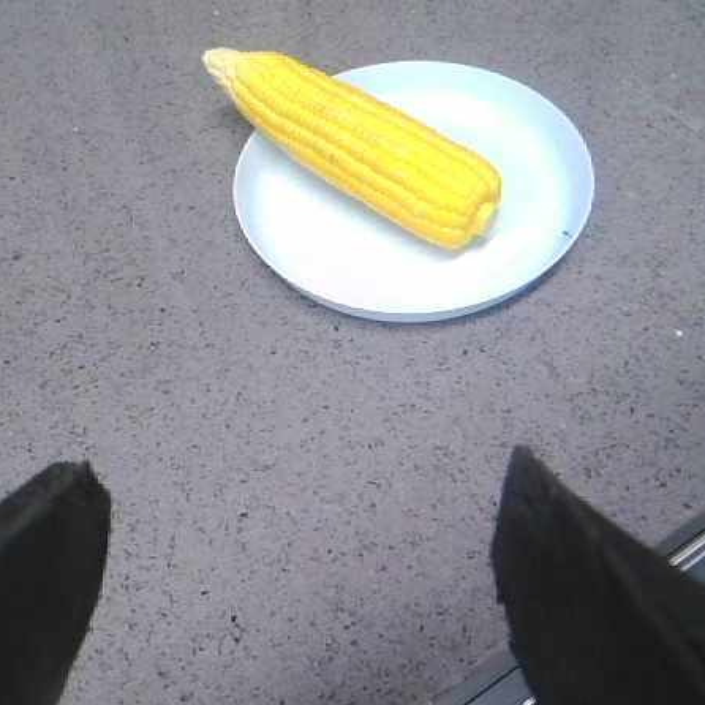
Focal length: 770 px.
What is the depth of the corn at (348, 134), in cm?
37.3
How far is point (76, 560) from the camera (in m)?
0.103
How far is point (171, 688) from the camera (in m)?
0.288
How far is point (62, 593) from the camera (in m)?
0.099
